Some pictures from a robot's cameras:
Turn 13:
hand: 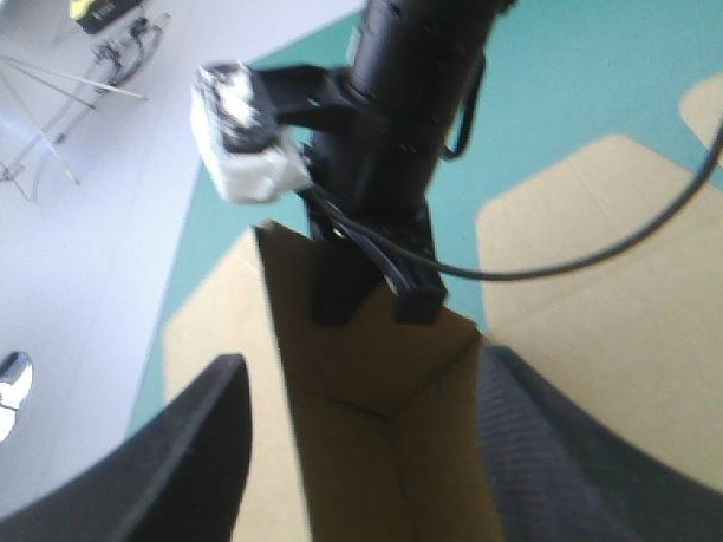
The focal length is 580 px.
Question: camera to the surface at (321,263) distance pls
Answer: 29.1 centimetres

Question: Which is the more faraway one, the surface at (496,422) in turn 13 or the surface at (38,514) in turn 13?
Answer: the surface at (496,422) in turn 13

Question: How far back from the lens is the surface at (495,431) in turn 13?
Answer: 10.6 centimetres

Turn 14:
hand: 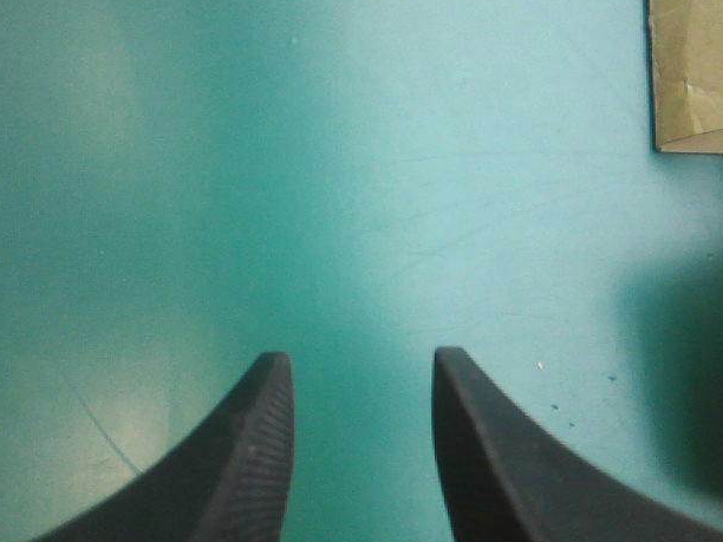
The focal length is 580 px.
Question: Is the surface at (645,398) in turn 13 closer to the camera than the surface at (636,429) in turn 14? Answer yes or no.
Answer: no

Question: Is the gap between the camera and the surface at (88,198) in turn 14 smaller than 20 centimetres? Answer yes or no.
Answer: no

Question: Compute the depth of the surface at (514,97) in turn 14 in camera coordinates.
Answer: 28.4 centimetres

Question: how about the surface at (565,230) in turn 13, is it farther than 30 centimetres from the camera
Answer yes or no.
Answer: yes

